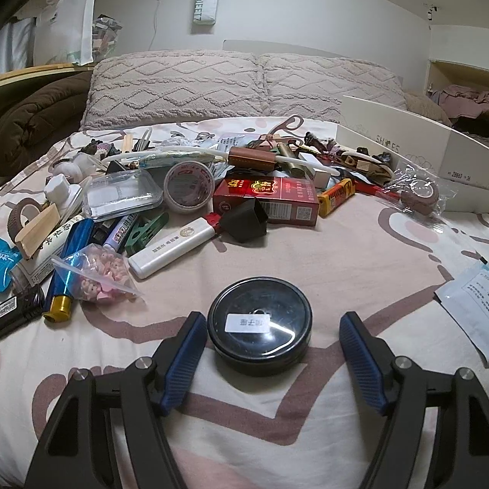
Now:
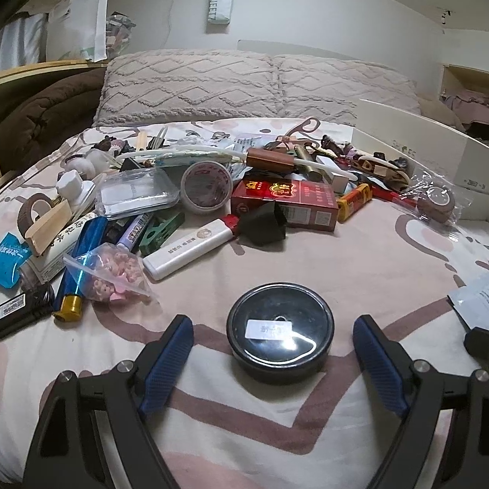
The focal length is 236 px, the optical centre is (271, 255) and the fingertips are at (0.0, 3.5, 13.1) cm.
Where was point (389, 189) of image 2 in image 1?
[372, 183]
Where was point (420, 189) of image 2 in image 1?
[403, 182]
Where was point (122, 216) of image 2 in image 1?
[108, 218]
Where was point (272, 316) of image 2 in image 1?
[251, 310]
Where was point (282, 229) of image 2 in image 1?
[263, 226]
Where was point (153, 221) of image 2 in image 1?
[139, 221]
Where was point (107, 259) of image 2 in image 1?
[94, 260]
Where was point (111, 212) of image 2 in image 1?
[98, 214]
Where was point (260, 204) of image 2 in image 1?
[241, 202]
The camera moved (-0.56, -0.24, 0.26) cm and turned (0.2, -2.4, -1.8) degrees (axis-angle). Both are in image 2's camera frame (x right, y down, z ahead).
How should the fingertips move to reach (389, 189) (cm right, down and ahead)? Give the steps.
In image 1: (372, 183)
Lens distortion: too large to triangulate
Depth ~ 25.4 cm
Right of the camera ~ 14.5 cm
Down from the camera ~ -8.2 cm
From the fingertips = (right, down, depth) - fingertips = (14.5, -8.2, 25.4) - (0.0, 3.5, 13.1) = (14.5, -11.7, 12.3) cm
Would the fingertips close on that exact spot? no
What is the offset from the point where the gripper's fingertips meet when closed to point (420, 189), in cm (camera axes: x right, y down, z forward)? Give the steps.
In image 1: (403, 182)
Lens distortion: too large to triangulate
Depth ~ 22.2 cm
Right of the camera ~ 17.0 cm
Down from the camera ~ -7.6 cm
From the fingertips = (right, down, depth) - fingertips = (17.0, -7.6, 22.2) - (0.0, 3.5, 13.1) = (17.0, -11.1, 9.1) cm
Would the fingertips close on that exact spot? no
